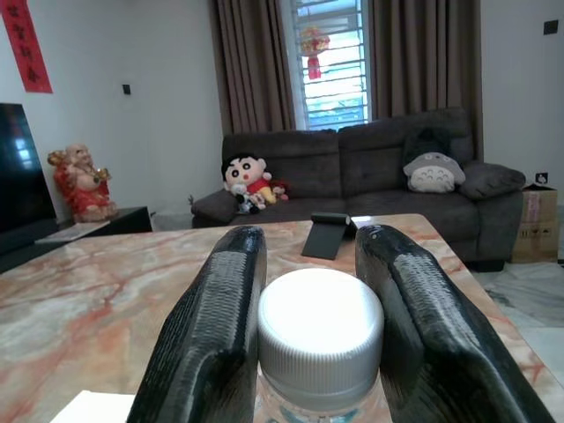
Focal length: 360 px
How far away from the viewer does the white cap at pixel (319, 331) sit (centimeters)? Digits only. 7.1
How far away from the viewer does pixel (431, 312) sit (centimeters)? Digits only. 5.9
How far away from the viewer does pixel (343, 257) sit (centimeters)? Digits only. 60.3
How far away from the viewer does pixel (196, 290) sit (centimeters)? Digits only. 6.6
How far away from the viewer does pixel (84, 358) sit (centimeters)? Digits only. 41.1
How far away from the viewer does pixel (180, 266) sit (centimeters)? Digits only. 66.2
